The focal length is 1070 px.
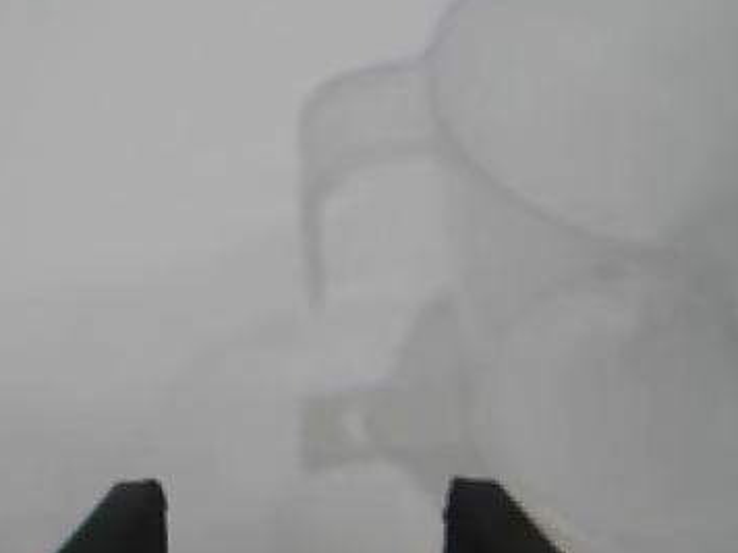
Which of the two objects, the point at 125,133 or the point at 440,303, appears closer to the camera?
the point at 440,303

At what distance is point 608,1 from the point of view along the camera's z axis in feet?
0.874

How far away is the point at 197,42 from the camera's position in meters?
0.272

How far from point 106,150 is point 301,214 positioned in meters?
0.053

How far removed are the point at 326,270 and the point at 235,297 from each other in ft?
0.062

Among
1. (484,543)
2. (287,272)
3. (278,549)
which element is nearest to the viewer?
(484,543)

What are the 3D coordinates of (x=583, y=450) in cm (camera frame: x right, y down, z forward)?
(3.6, 2.9, 18.1)

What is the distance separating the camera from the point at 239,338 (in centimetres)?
20.4

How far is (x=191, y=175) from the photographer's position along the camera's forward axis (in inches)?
9.34

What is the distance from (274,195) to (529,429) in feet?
0.259

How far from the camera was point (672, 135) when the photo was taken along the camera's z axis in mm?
232

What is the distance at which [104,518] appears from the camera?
106 mm

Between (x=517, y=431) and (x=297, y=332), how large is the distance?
0.152 feet

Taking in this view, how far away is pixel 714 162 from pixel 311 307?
88 mm

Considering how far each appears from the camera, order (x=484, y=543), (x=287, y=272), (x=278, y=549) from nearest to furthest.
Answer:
(x=484, y=543)
(x=278, y=549)
(x=287, y=272)

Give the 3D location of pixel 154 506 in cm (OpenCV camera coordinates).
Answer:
(-2.2, 2.4, 11.0)

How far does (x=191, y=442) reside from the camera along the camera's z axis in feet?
0.618

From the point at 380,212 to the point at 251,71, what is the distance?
2.39 inches

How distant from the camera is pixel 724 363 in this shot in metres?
0.191

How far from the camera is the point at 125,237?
22.6 cm

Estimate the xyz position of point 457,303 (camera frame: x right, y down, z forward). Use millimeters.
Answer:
(17, 5, 205)

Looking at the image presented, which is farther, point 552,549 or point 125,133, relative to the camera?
point 125,133
